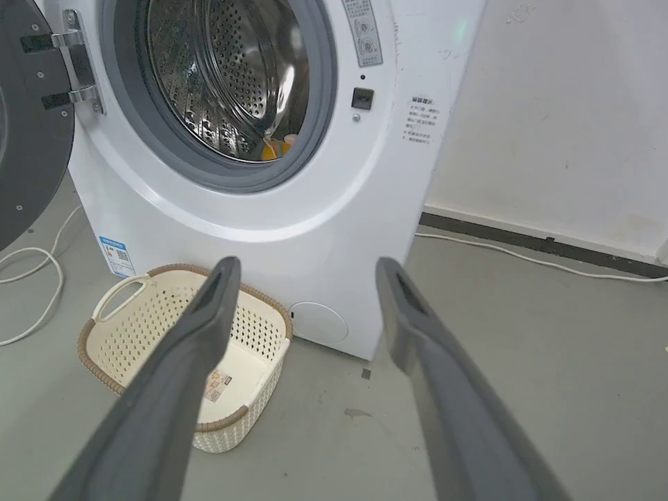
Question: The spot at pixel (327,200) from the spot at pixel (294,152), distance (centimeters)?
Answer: About 8.0cm.

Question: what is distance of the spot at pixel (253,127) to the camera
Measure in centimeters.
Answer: About 85.3cm.

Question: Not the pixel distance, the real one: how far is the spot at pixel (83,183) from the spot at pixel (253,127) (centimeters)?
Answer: About 42.2cm.

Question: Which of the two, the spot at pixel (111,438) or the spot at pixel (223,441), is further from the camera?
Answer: The spot at pixel (223,441).

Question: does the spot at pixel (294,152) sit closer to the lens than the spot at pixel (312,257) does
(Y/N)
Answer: Y.

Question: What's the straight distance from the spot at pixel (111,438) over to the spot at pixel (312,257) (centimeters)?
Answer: About 47.4cm.

